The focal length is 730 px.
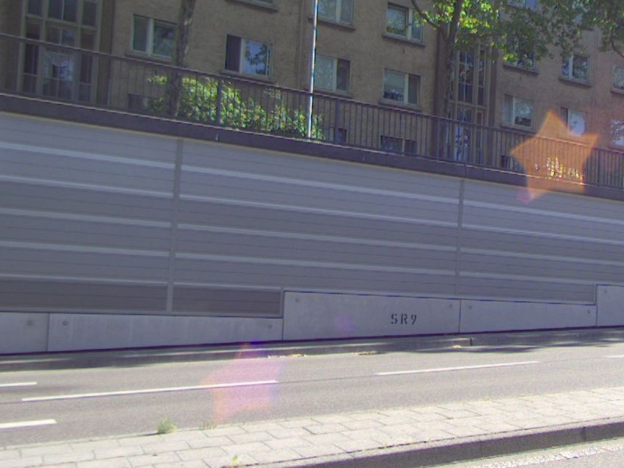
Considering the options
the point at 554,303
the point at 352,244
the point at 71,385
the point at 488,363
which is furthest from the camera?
the point at 554,303

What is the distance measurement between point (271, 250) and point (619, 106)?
27768mm

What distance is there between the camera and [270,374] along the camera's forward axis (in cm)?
998

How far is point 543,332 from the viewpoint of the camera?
15623mm

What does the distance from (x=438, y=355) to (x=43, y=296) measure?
6571mm

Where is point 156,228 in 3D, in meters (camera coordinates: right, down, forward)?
(-2.68, -0.09, 13.50)

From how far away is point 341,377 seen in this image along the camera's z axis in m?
9.49

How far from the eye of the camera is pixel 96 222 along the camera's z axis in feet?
43.2

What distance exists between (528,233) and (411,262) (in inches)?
127

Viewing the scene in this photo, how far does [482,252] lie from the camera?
15931 millimetres

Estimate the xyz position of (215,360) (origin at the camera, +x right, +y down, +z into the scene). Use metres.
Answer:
(-1.50, 1.97, 12.06)

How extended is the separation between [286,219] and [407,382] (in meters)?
6.08

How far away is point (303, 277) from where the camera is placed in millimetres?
14446

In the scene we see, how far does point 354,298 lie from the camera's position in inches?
580

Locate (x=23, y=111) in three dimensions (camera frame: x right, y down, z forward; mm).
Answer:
(-4563, -1894, 12769)

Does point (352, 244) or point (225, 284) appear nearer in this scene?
point (225, 284)

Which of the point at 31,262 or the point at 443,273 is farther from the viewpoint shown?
the point at 443,273

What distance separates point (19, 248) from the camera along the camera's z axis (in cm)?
1271

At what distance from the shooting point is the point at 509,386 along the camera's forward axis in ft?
26.7

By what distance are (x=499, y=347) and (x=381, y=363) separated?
10.7ft

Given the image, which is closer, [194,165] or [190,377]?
[190,377]

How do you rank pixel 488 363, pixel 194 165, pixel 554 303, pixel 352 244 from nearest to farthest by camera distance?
pixel 488 363 → pixel 194 165 → pixel 352 244 → pixel 554 303

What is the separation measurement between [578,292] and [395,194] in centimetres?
548
